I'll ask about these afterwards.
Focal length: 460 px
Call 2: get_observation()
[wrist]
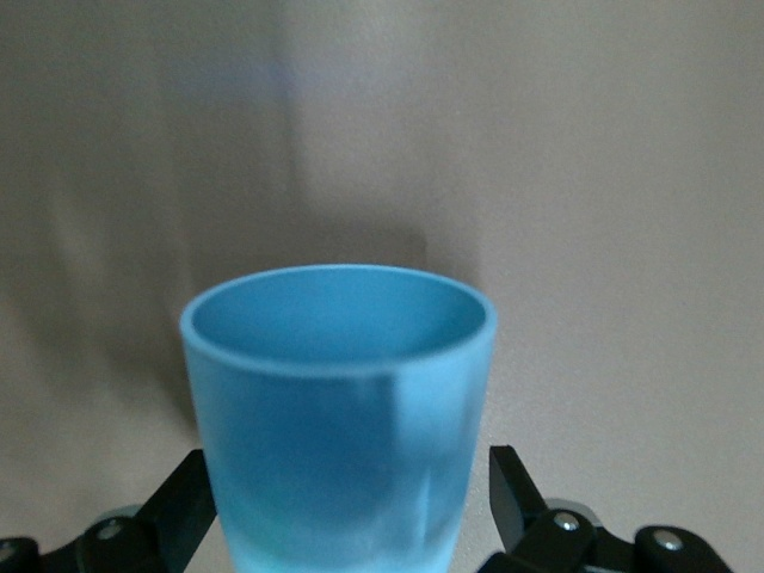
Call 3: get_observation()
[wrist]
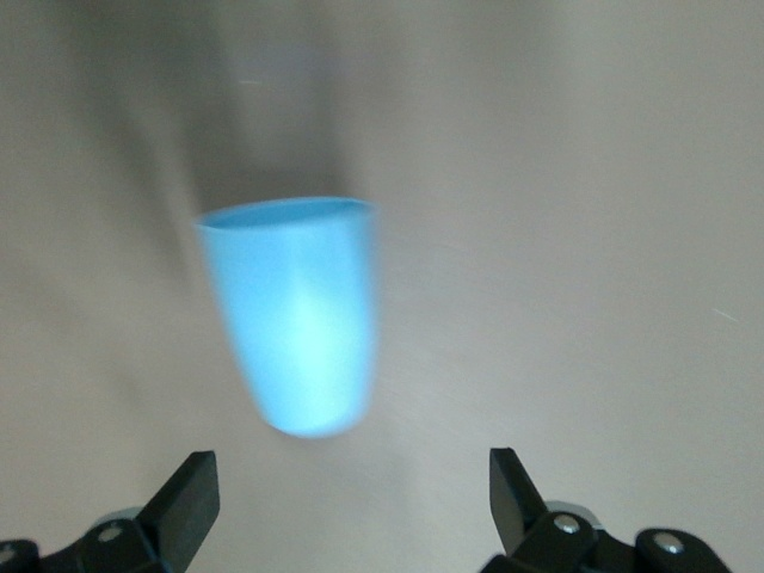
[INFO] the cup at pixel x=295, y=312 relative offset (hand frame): left: 2.8 centimetres, up: 4.5 centimetres and forward: 4.4 centimetres
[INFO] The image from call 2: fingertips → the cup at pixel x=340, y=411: 7.0 centimetres
